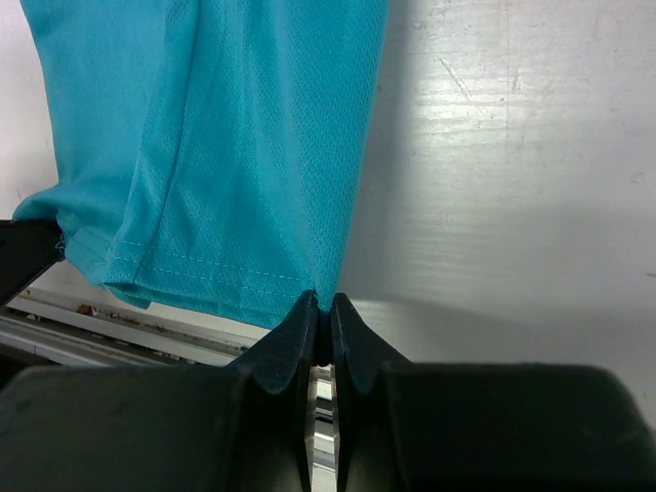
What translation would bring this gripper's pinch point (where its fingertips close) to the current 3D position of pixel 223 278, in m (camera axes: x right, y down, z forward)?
(-0.043, -0.003, 0.034)

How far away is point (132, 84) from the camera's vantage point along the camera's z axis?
0.21 metres

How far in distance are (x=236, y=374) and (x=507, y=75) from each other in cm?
14.7

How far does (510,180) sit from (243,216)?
11.1cm

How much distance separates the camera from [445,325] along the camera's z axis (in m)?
0.17

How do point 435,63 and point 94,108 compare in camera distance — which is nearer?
point 435,63

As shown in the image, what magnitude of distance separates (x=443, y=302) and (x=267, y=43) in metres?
0.13

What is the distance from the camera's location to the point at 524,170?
0.14 m

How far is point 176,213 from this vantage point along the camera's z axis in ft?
0.62

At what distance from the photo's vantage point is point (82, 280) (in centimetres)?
26.2

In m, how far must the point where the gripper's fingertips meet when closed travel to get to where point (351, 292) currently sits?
0.04

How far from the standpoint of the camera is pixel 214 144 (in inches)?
7.28

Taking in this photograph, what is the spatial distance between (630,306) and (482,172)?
0.07m

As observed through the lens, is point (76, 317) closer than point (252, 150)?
No

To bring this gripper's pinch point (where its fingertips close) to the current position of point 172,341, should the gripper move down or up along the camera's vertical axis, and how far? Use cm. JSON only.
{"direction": "down", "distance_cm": 3.8}

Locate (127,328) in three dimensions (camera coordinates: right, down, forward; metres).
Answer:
(-0.122, 0.052, 0.248)

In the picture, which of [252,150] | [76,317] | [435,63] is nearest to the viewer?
[435,63]

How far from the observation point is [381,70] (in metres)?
0.16

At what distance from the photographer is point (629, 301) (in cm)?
13.8

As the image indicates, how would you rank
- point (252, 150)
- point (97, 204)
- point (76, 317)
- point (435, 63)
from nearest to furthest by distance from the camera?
point (435, 63), point (252, 150), point (97, 204), point (76, 317)

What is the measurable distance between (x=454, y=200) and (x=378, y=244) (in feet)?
0.12

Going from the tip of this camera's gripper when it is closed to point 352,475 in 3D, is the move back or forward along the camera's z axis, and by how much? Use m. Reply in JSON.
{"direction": "back", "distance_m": 0.083}

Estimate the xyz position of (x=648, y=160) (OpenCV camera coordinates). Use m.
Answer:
(0.105, -0.027, 0.130)

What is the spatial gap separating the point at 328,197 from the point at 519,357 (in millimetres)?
96

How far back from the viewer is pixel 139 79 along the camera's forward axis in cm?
20.3

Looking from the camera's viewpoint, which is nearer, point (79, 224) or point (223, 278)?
point (223, 278)

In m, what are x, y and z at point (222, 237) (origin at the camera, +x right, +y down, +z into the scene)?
(-0.047, -0.003, 0.185)
